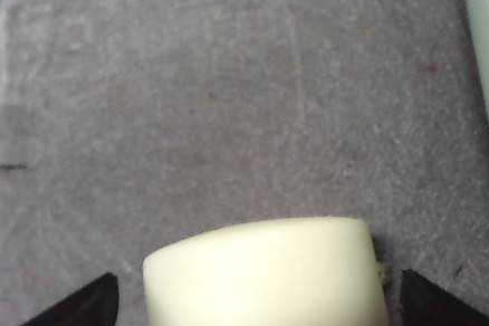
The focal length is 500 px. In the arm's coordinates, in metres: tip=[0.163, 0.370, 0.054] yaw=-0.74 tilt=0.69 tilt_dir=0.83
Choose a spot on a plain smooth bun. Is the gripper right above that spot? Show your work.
Plain smooth bun: pixel (267, 314)
Spot straight below the gripper: (262, 288)
Offset right in the picture ~ 0.000 m
Offset up in the picture ~ -0.006 m
Picture right, in the arm's axes = (cos(yaw), sin(yaw)) = (cos(-0.74), sin(-0.74)) = (0.738, -0.674)
Picture up, in the arm's axes = (-sin(yaw), cos(yaw)) = (0.674, 0.738)
Move = offset right * picture right + offset up * picture up = 0.000 * (0.738, -0.674) + (-0.006) * (0.674, 0.738) = (-0.004, -0.004) m
New position = tip + move = (0.163, 0.370) + (-0.004, -0.004) = (0.159, 0.366) m
Length of the move = sqrt((-0.004)**2 + (-0.004)**2) = 0.006 m
Lined up (within 0.02 m)? 0.006 < 0.02, so yes
